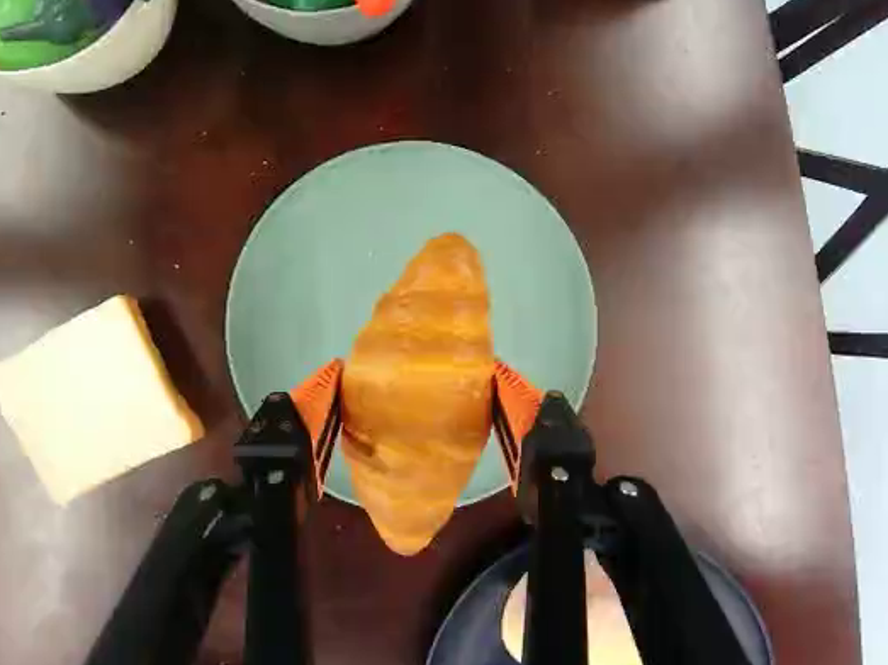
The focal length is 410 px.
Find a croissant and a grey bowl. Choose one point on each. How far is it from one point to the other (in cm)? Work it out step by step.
Croissant: at (420, 397), depth ≈ 15.1 cm
Grey bowl: at (314, 26), depth ≈ 25.0 cm
Offset across the image ≈ 21.8 cm
Depth offset = 25.0 - 15.1 = 9.9 cm
Total distance = sqrt(offset across the image^2 + depth offset^2) = sqrt(21.8^2 + 9.9^2) = 23.9 cm
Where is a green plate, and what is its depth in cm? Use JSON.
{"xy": [537, 245], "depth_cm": 28.9}
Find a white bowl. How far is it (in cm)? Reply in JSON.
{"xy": [136, 58], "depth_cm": 26.7}
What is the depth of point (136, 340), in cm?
27.8
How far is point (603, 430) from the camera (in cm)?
29.9
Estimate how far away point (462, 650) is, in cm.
28.8
